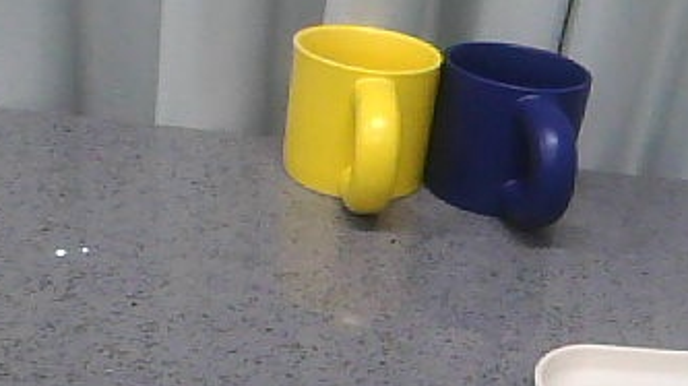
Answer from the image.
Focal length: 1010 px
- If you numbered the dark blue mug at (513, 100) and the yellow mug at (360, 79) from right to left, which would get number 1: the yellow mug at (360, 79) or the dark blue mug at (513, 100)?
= the dark blue mug
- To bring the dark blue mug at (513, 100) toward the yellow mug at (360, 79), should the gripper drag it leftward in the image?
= yes
